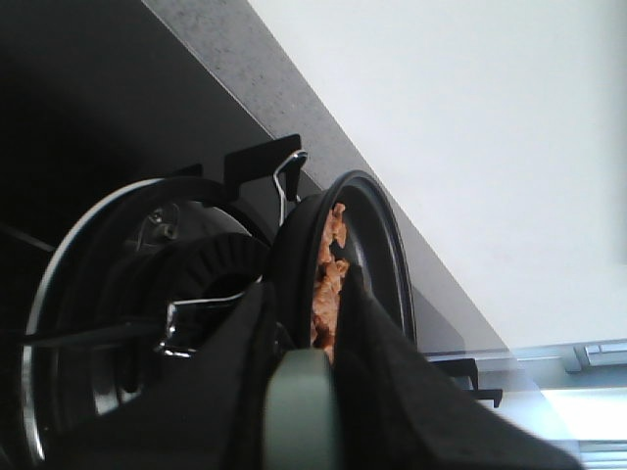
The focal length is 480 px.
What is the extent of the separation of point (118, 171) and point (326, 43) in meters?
0.234

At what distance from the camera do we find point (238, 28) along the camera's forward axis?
36.6cm

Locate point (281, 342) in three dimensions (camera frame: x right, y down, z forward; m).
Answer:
(-0.011, 0.042, 0.157)

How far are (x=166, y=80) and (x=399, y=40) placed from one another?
0.665 feet

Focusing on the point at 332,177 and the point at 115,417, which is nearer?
the point at 115,417

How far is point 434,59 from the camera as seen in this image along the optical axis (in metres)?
0.408

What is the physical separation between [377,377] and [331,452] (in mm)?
17

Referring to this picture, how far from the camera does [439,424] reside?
6.5cm

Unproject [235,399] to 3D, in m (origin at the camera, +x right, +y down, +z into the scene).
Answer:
(-0.011, 0.026, 0.068)

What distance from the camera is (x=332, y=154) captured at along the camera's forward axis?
476 millimetres

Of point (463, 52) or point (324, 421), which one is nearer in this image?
point (324, 421)

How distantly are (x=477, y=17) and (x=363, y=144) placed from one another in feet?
0.592

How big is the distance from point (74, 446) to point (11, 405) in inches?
5.68

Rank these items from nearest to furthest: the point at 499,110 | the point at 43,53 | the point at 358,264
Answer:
1. the point at 43,53
2. the point at 358,264
3. the point at 499,110

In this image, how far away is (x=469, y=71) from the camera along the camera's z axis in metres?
0.417

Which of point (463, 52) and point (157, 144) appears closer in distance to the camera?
point (157, 144)

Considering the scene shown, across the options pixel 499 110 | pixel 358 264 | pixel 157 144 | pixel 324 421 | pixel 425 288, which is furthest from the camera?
pixel 425 288

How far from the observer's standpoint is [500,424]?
0.067 metres

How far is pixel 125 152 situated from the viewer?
245 mm

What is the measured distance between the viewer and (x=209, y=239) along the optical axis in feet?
0.755

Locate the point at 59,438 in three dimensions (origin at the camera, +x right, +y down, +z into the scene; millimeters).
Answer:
(-89, 78, 168)

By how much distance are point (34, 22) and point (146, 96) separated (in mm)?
63

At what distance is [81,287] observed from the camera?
0.184 m
